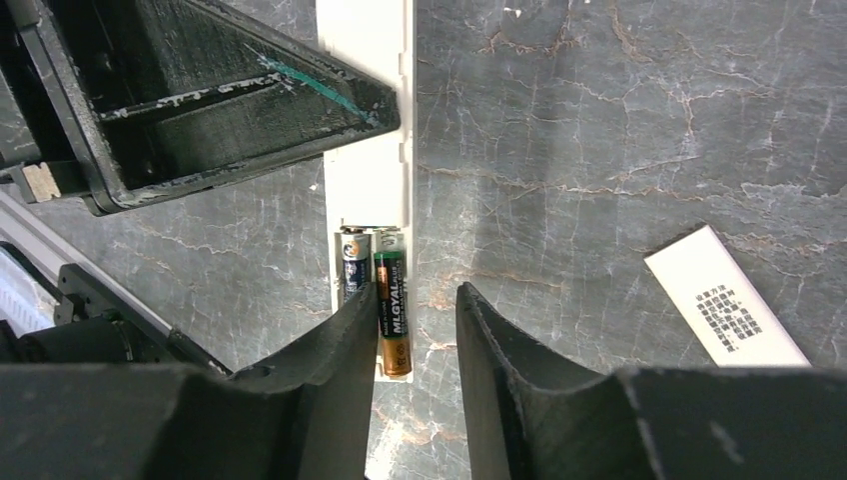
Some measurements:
**What's the spacing between the jaw tips and the printed label @ (724, 310)? A rough figure will do.**
I'd put it at 13 cm.

